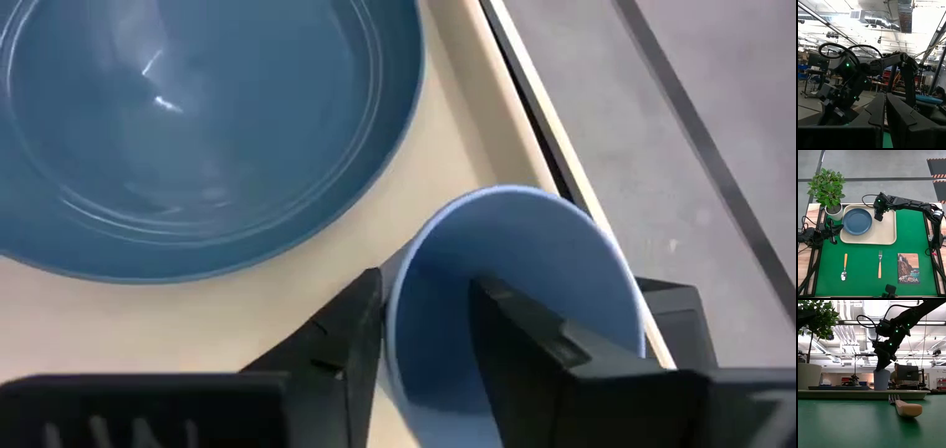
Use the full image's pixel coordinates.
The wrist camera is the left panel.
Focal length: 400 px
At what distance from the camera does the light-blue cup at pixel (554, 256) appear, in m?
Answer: That's 0.123 metres.
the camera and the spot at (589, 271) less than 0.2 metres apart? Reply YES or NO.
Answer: YES
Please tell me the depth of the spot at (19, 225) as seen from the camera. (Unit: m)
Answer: 0.176 metres.
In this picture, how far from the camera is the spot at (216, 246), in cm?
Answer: Roughly 18.4 centimetres.
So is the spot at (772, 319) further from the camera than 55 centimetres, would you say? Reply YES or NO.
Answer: YES
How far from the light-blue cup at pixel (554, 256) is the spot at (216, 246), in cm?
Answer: Approximately 14.5 centimetres.
